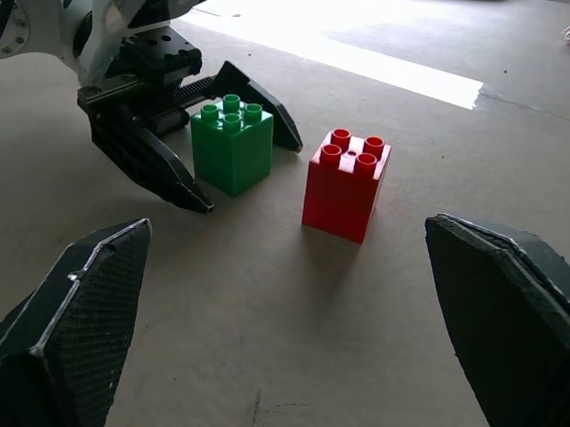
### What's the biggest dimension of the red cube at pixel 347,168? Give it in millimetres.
48 mm

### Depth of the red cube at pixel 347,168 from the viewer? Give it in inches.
6.9 in

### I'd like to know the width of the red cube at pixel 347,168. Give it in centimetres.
3.2 cm

